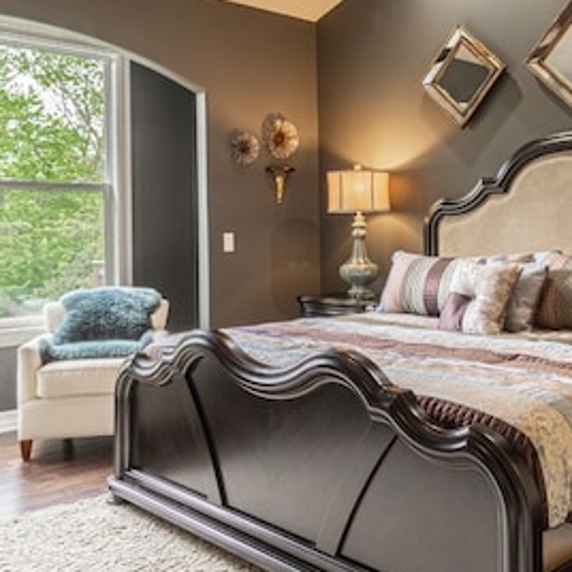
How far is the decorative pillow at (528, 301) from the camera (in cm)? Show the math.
Edge pixels: (535, 262), (514, 332)
Real span: about 30.8 cm
Span in pixels = sqrt((535 - 514)^2 + (332 - 262)^2) = 73 px
Focal length: about 750 px
Distance from the camera = focal length * real span / span in pixels = 750 * 30.8 / 73 = 316.4 cm
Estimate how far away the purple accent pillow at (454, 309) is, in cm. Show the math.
Edge pixels: (461, 293), (447, 330)
Real span: about 16.9 cm
Span in pixels = sqrt((461 - 447)^2 + (330 - 293)^2) = 40 px
Distance from the camera = focal length * real span / span in pixels = 750 * 16.9 / 40 = 316.9 cm
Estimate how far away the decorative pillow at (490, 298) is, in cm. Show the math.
Edge pixels: (487, 261), (487, 335)
Real span: about 30.8 cm
Span in pixels = 335 - 261 = 74 px
Distance from the camera = focal length * real span / span in pixels = 750 * 30.8 / 74 = 312.2 cm
